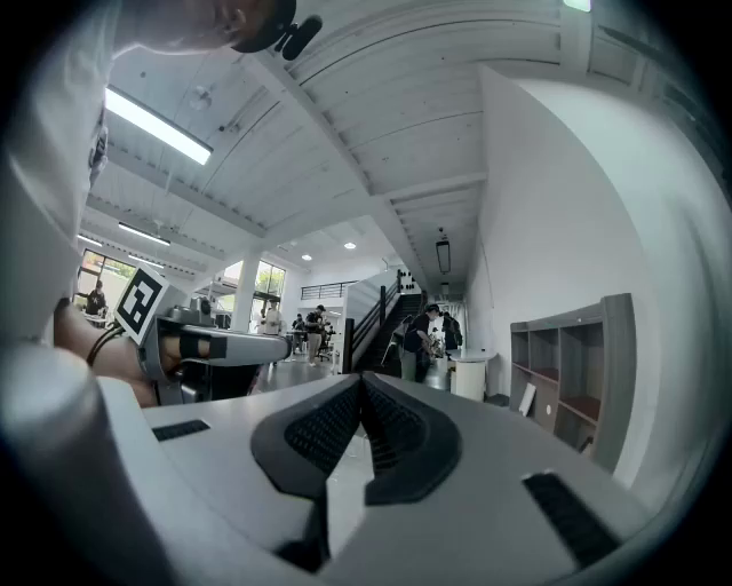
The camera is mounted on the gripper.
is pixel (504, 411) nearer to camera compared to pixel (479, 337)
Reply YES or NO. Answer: YES.
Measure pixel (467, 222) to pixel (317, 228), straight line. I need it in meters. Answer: 2.31 m.
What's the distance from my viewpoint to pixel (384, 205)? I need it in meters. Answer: 1.97 m.
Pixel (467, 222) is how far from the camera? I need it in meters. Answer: 2.43 m.
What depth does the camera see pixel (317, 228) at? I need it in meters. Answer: 2.33 m.
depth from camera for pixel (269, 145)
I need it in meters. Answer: 1.31 m.
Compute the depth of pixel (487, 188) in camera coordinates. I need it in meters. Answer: 1.50 m.
